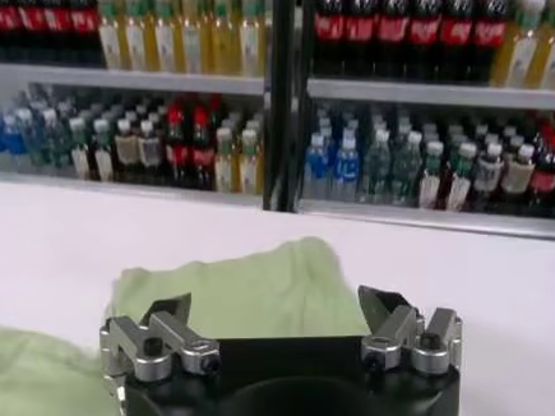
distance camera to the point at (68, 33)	106 cm
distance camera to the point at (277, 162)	107 cm
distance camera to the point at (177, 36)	103 cm
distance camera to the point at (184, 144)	117 cm
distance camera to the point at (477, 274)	34 cm
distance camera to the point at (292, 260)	34 cm
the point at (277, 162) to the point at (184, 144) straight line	28 cm
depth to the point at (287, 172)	110 cm
